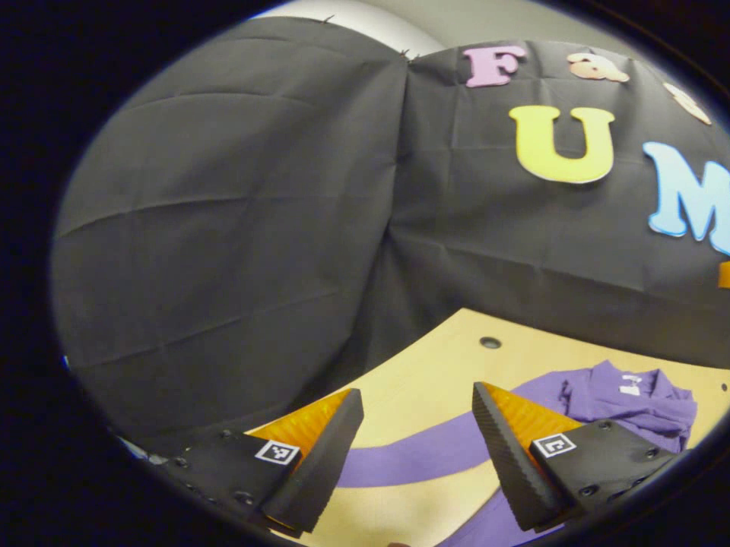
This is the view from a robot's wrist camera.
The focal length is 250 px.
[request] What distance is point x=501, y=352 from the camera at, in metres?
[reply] Point x=501, y=352 sits about 0.441 m away.
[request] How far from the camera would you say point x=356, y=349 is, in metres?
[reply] Point x=356, y=349 sits about 1.097 m away.
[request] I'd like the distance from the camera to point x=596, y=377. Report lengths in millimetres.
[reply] Approximately 282 mm.
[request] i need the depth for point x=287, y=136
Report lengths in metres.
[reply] It's roughly 0.652 m from the lens.
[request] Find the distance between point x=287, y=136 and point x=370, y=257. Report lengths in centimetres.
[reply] Just about 64.0 cm.
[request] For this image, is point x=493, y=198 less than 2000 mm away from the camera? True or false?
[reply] True.
